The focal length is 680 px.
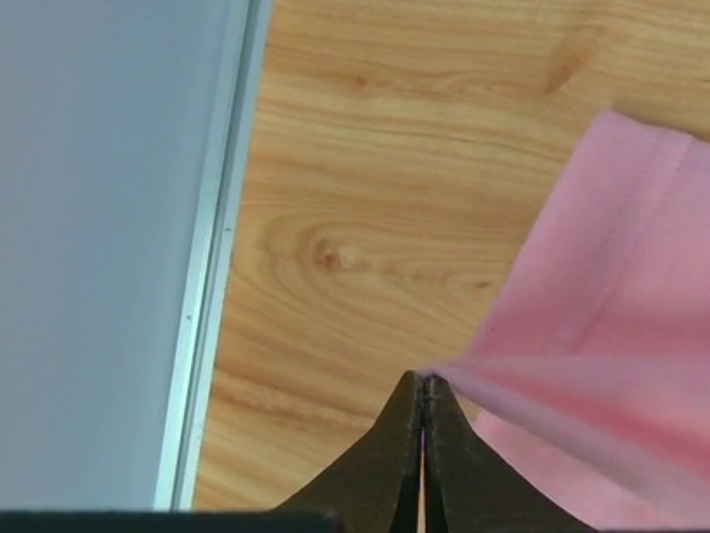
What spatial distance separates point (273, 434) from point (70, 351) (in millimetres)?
81

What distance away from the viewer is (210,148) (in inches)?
11.16

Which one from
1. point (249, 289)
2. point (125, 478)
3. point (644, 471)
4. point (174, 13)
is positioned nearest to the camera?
point (644, 471)

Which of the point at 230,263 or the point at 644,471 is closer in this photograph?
the point at 644,471

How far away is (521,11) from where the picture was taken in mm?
181

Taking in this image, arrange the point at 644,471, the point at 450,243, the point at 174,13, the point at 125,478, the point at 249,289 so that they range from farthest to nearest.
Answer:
the point at 125,478 > the point at 174,13 > the point at 249,289 > the point at 450,243 > the point at 644,471

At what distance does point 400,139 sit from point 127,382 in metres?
0.156

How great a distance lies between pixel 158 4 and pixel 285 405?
145 mm

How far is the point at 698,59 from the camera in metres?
0.159

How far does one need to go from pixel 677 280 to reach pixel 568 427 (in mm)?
49

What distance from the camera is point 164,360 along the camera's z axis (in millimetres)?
299

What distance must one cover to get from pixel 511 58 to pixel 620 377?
90mm

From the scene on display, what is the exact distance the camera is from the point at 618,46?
168 mm

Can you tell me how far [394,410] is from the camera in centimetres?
12.1

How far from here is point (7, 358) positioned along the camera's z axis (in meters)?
0.230

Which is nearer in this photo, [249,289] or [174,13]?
[249,289]

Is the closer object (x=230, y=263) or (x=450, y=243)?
(x=450, y=243)

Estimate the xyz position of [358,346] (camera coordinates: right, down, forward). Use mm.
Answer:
(1, 25, 210)

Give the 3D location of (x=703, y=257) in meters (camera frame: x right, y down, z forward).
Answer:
(0.085, -0.002, 0.157)

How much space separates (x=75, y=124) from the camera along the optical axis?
23.0 centimetres

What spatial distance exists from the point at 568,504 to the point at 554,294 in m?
0.058

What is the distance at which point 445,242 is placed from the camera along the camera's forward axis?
19.4 cm

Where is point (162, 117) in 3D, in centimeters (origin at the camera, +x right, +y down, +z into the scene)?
(-6.9, -5.4, 25.7)
